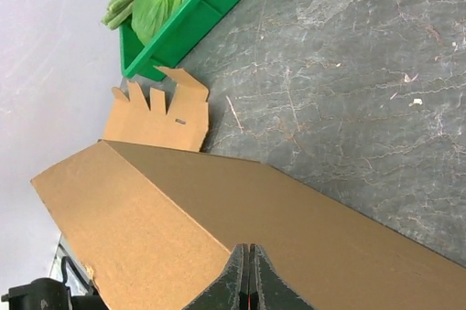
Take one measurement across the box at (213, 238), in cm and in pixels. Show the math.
Physical size ≈ 27.9 cm
Edge pixels: (56, 221), (460, 266)
Apparent size = √((460 − 56)² + (266 − 221)²) = 406 px
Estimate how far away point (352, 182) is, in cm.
33.4
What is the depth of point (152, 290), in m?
0.17
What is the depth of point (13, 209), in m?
0.73
